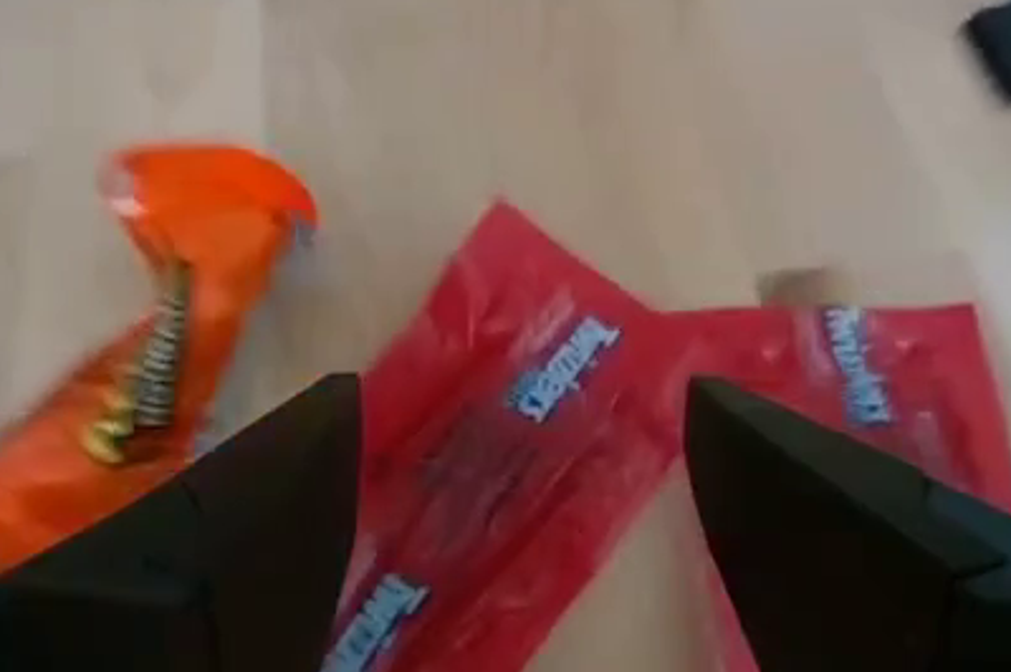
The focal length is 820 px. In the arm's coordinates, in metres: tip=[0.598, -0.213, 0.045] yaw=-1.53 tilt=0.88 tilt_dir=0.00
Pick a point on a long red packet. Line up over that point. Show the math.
Long red packet: at (484, 473)
Going straight down, the gripper lands at: (515, 481)
Gap right in the image ≈ -0.005 m
Gap up in the image ≈ 0.001 m
Image right, in the arm's axes = (cos(yaw), sin(yaw)) = (cos(-1.53), sin(-1.53)) = (0.041, -0.999)
Image up, in the arm's axes = (-sin(yaw), cos(yaw)) = (0.999, 0.041)
Move = gap right × image right + gap up × image up = -0.005 × (0.041, -0.999) + 0.001 × (0.999, 0.041) = (0.001, 0.005) m
New position = tip + move = (0.598, -0.213) + (0.001, 0.005) = (0.599, -0.208) m
Distance to move = √(0.001² + 0.005²) = 0.005 m
Lined up before the move (within 0.02 m)? 0.005 < 0.02, so yes
